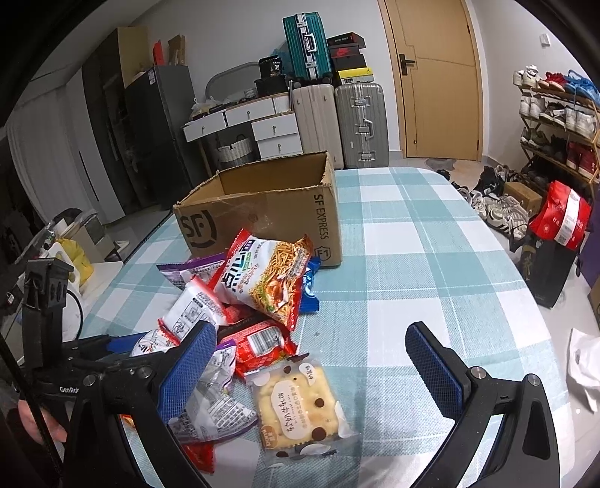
distance camera the teal-and-white checked tablecloth seen at 413,263
It's 29.0cm away.
distance camera the spot at pixel 197,401
It's 14.2cm away.
distance camera the spot at pixel 155,125
It's 166.7cm away.
distance camera the spot at pixel 177,126
It's 174.0cm away.
